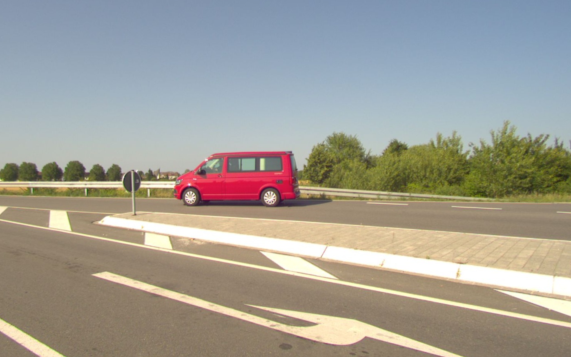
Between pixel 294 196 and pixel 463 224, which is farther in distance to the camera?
pixel 294 196

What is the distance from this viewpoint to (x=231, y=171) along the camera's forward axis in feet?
49.2

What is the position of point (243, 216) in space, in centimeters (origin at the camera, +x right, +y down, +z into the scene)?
(-128, 110, 1216)

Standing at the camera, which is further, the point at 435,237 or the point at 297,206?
the point at 297,206

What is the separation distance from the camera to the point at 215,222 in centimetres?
979

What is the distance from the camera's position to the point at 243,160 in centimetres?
1470

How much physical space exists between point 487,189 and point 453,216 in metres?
20.3

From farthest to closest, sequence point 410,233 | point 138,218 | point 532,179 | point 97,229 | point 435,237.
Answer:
1. point 532,179
2. point 138,218
3. point 97,229
4. point 410,233
5. point 435,237

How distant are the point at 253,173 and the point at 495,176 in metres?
23.6

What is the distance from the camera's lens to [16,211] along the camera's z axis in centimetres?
1391

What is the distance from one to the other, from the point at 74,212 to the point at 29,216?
1551 millimetres

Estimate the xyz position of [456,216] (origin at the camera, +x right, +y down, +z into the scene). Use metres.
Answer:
(4.89, 1.05, 12.46)

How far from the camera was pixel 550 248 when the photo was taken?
273 inches

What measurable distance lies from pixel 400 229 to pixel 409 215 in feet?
9.72

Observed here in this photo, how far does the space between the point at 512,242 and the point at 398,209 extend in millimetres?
6702

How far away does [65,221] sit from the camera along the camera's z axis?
11.4m

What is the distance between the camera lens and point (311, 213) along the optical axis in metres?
12.9

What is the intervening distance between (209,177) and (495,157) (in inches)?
978

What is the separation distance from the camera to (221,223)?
31.7ft

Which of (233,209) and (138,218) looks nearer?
(138,218)

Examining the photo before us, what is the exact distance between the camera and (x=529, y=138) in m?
35.4

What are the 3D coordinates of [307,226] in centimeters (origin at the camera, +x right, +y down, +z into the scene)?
(46, 103, 915)

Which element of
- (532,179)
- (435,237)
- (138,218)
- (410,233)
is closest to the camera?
(435,237)
